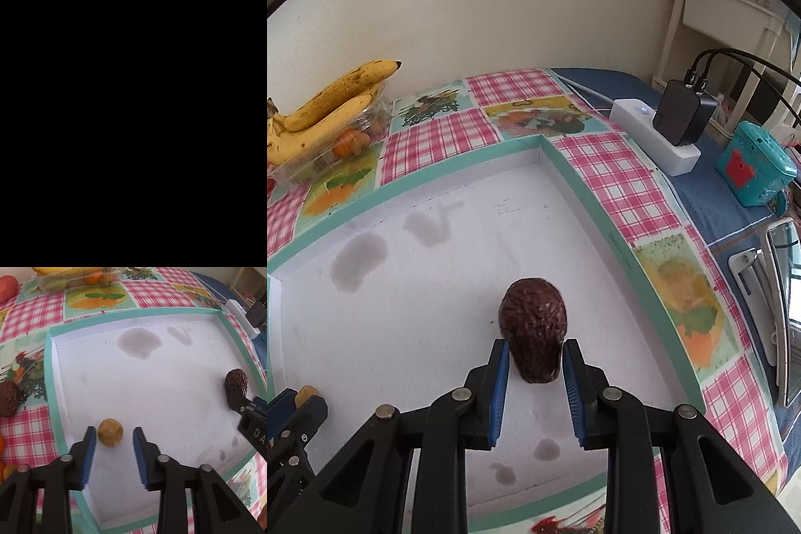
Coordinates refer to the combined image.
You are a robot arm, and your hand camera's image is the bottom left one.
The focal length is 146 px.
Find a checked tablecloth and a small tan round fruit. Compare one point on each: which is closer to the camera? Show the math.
Checked tablecloth: pixel (29, 319), depth ≈ 19.9 cm
Small tan round fruit: pixel (110, 432), depth ≈ 12.6 cm
Comparison: 12.6 < 19.9
Closer: small tan round fruit
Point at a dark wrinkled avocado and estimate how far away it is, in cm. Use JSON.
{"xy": [7, 399], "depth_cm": 13.4}
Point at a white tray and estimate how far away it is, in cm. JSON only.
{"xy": [49, 372], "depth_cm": 13.9}
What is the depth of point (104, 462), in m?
0.136
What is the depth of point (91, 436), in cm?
10.4
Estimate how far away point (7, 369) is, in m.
0.172
